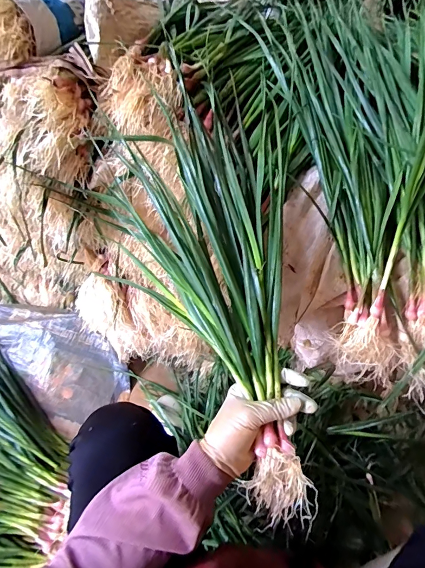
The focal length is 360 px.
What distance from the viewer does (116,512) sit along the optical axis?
0.379 m

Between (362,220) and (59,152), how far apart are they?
43.1 centimetres

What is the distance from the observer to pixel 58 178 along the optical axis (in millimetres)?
547

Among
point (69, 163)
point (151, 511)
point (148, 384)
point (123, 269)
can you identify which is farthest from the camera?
point (148, 384)

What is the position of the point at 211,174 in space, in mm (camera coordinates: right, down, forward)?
(-1, -151, 502)

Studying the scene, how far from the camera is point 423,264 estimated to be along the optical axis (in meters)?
0.471

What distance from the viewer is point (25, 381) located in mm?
871

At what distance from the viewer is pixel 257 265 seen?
1.470 ft

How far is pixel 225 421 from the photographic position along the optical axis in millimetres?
393

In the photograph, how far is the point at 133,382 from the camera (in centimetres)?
88.3

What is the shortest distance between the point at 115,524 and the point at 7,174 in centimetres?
48.6

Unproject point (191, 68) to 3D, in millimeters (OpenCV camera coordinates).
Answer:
(-31, -322, 545)

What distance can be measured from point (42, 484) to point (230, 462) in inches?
20.74

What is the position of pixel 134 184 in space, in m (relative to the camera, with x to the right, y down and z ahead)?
(-0.117, -0.149, 0.545)

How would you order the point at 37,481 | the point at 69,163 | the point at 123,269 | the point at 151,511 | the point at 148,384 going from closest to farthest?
the point at 151,511 → the point at 69,163 → the point at 123,269 → the point at 37,481 → the point at 148,384

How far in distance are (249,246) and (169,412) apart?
0.493 meters

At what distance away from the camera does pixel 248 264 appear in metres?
0.449

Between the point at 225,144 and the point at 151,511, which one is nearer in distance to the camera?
the point at 151,511

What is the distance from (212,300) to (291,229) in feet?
0.623

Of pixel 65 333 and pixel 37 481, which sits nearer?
pixel 37 481

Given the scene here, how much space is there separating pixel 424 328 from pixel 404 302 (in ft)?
0.143

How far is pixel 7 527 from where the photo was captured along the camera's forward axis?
2.138 feet

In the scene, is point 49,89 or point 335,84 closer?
point 49,89
